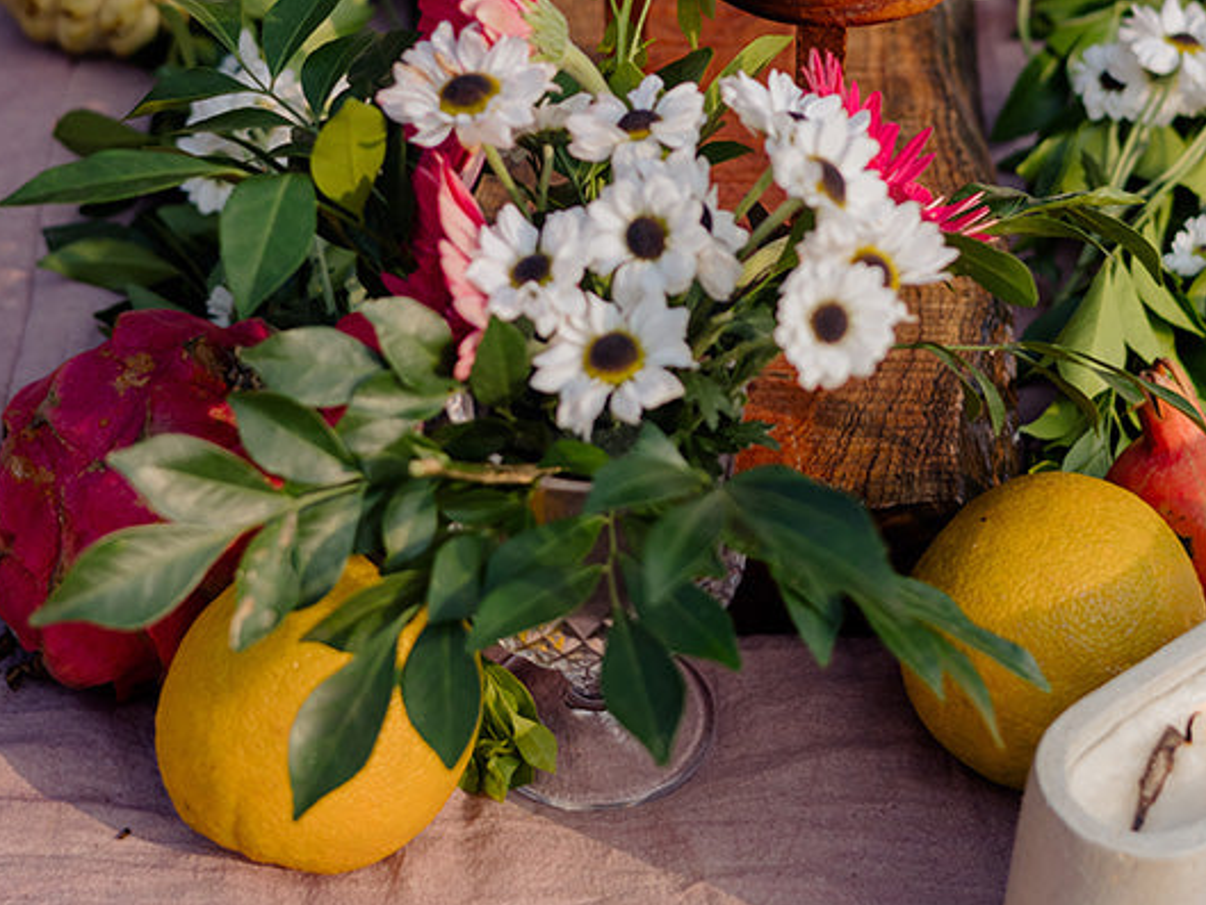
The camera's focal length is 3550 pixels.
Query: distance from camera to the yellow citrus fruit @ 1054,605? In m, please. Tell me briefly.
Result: Seen from the camera, the yellow citrus fruit @ 1054,605 lies at a depth of 0.811m.
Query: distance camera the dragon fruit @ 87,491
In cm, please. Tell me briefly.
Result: Measured from the camera, the dragon fruit @ 87,491 is 81.9cm away.
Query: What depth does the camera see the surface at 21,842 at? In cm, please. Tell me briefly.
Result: Seen from the camera, the surface at 21,842 lies at a depth of 81.5cm.
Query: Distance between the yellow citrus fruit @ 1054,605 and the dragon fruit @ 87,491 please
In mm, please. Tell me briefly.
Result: Measured in 3D, the distance from the yellow citrus fruit @ 1054,605 to the dragon fruit @ 87,491 is 224mm.
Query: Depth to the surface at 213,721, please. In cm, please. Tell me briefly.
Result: The distance between the lens and the surface at 213,721 is 78.7cm.
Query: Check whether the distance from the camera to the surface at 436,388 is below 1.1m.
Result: yep
